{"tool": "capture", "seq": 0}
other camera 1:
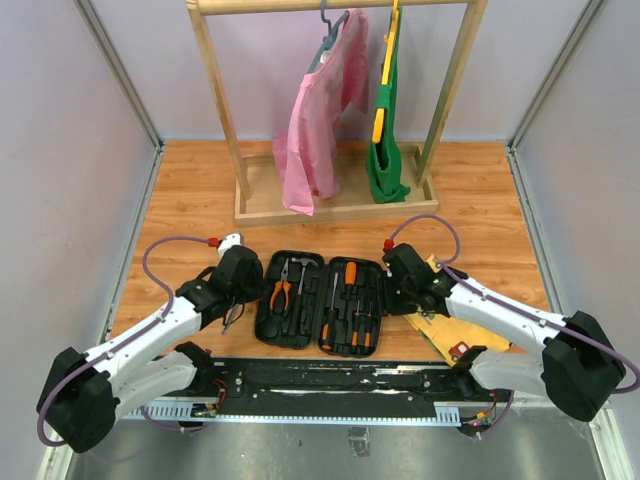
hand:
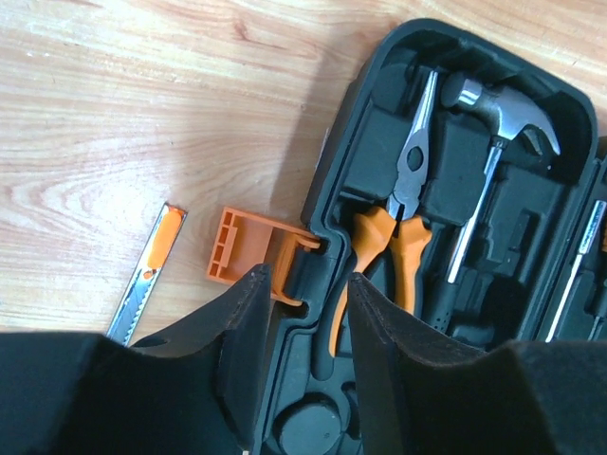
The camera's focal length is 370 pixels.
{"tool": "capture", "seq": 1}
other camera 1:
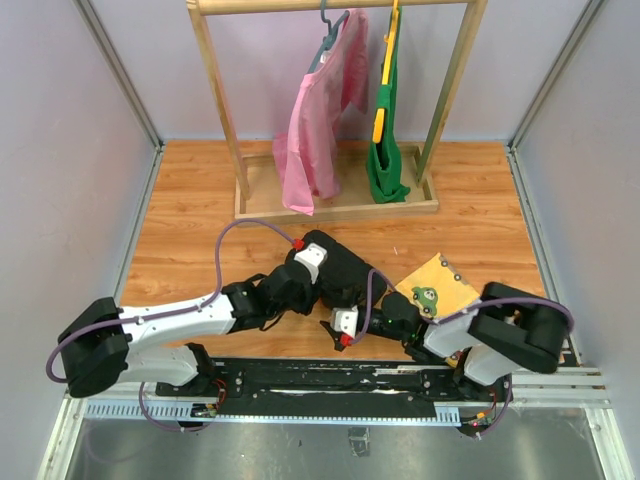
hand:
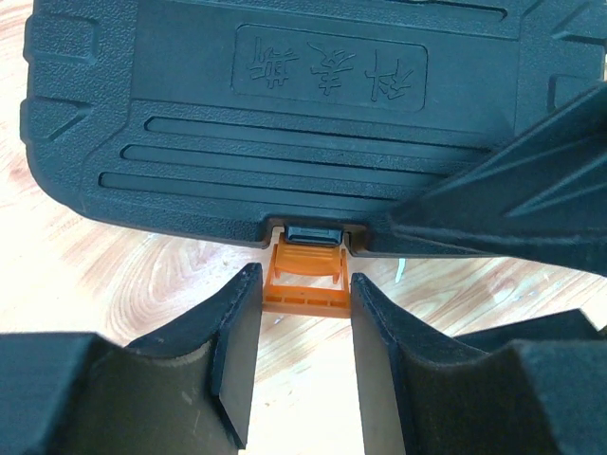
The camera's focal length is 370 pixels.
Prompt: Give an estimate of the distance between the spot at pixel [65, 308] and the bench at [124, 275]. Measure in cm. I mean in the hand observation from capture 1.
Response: approximately 3.8 centimetres

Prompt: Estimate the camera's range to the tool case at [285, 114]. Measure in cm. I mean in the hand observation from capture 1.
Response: approximately 14.9 centimetres

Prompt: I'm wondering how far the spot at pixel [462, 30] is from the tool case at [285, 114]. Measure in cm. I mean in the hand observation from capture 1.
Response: approximately 8.2 centimetres

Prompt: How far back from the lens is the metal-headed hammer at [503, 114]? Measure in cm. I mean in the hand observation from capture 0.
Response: approximately 18.9 centimetres

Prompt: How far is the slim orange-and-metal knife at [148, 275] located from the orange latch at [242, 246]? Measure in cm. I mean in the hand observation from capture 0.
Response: approximately 4.7 centimetres

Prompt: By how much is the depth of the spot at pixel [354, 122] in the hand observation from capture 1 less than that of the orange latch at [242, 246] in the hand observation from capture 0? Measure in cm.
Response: 3.8 centimetres

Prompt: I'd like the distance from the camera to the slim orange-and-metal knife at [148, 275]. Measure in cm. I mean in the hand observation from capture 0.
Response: approximately 17.8 centimetres

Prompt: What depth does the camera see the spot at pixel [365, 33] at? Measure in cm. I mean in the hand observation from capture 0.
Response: approximately 18.6 centimetres

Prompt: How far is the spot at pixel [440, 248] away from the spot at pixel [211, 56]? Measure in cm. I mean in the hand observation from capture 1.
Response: approximately 12.1 centimetres

